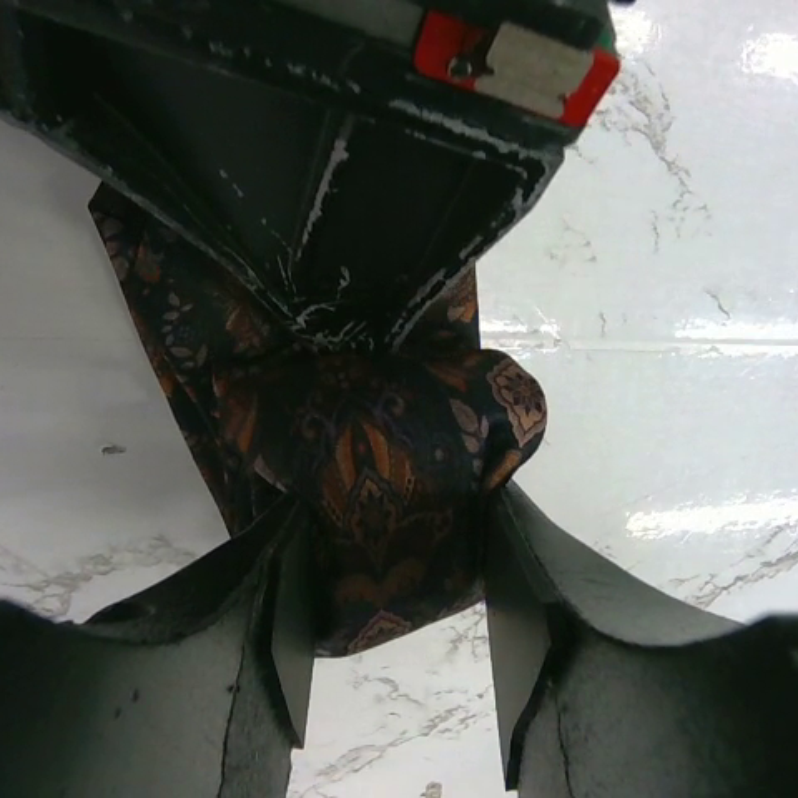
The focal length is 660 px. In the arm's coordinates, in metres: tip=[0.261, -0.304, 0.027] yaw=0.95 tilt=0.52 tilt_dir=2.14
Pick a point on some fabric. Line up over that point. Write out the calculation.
Fabric: at (396, 441)
Spot straight below the gripper: (402, 482)
Offset right in the image ≈ -0.006 m
Offset up in the image ≈ 0.022 m
Image right, in the arm's axes = (cos(yaw), sin(yaw)) = (cos(0.95), sin(0.95)) = (0.582, 0.813)
Image up, in the arm's axes = (-sin(yaw), cos(yaw)) = (-0.813, 0.582)
Move = offset right × image right + offset up × image up = -0.006 × (0.582, 0.813) + 0.022 × (-0.813, 0.582) = (-0.021, 0.008) m
Target = tip + move = (0.261, -0.304) + (-0.021, 0.008) = (0.240, -0.296) m
Length of the move = √((-0.021)² + 0.008²) = 0.022 m
Lined up already (within 0.02 m)? 0.022 ≥ 0.02, so no
